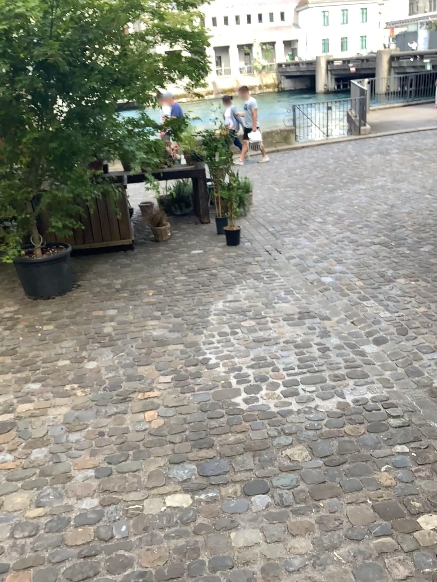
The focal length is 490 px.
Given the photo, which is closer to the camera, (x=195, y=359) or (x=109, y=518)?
(x=109, y=518)

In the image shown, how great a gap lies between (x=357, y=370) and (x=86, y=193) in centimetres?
264

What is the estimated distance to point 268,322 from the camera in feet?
11.9

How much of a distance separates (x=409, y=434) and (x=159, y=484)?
1.21m

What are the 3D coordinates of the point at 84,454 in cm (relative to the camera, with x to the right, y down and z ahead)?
(-64, 82, 233)

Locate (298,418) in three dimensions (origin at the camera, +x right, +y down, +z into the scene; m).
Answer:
(0.42, 0.69, 2.51)

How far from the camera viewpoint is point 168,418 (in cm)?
258

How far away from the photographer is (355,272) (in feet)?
14.6

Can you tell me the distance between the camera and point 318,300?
13.0 ft

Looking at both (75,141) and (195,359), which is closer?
(195,359)

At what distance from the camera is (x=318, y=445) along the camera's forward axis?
2.30 m

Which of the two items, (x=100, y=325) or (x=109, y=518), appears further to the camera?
(x=100, y=325)

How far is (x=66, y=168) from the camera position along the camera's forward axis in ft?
13.6

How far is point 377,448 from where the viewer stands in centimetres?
226

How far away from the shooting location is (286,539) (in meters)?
1.82

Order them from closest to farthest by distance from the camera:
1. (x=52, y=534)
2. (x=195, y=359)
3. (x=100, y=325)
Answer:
(x=52, y=534)
(x=195, y=359)
(x=100, y=325)

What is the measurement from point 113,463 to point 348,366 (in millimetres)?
1500

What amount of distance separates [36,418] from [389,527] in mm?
1839

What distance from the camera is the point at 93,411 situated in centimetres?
269

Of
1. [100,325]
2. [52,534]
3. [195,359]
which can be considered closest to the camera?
[52,534]

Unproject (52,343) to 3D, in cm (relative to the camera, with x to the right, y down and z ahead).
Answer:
(-120, 43, 355)

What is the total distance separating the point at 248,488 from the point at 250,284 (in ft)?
8.29

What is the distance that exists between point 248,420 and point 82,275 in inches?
119
